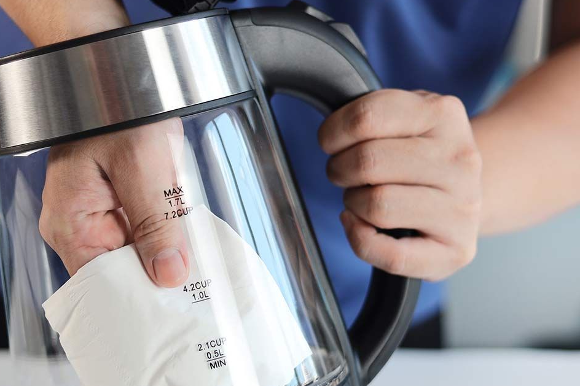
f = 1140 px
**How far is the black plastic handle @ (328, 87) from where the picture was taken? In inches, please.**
21.4 inches

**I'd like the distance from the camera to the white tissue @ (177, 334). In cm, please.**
47.4 centimeters

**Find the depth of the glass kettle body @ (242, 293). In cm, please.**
49.1 centimeters

